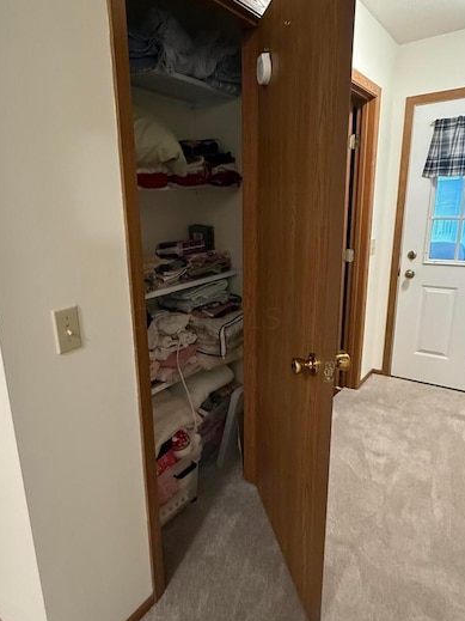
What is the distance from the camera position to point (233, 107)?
197cm

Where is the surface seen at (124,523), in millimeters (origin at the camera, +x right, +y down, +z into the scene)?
(-335, 656, 1171)

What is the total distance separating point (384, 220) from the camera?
291cm

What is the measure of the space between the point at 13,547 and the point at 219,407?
44.8 inches

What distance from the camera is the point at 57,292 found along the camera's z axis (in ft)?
2.92

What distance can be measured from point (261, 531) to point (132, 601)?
2.05 feet

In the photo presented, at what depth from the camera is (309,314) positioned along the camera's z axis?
1.15 metres

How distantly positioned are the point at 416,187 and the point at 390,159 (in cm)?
26

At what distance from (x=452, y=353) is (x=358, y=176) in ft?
4.67

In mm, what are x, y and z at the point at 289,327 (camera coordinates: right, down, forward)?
(186, 60, 1338)

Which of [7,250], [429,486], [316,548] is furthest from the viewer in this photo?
[429,486]

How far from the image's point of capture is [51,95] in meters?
0.83

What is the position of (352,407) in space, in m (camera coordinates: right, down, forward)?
(0.79, 0.66, 2.70)

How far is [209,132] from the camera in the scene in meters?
2.06

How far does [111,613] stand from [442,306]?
2713 mm

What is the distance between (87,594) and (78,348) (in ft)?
2.38

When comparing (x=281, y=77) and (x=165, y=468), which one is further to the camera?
(x=165, y=468)

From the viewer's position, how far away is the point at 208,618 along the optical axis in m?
1.30

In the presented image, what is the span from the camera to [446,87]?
2.67 meters

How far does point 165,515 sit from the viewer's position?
1.65 m

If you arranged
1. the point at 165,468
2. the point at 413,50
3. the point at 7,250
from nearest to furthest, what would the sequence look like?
the point at 7,250
the point at 165,468
the point at 413,50

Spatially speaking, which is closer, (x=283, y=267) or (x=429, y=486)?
(x=283, y=267)

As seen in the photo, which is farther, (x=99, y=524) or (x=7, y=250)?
(x=99, y=524)
